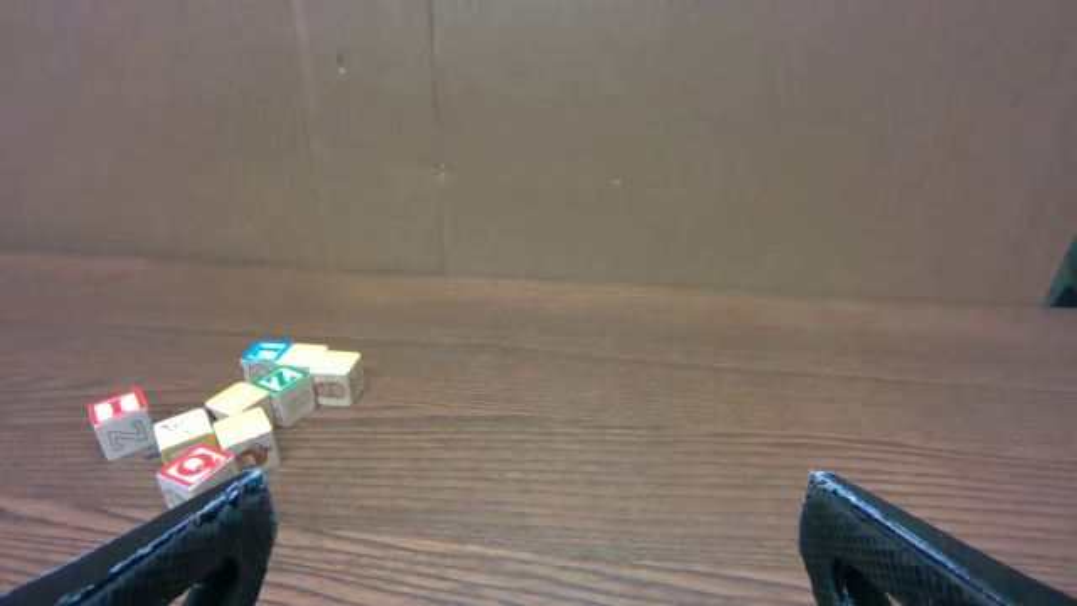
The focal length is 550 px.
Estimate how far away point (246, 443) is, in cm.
33.9
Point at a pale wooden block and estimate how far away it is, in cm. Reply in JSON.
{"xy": [122, 419], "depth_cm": 35.7}
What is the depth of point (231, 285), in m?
0.618
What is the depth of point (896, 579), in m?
0.071
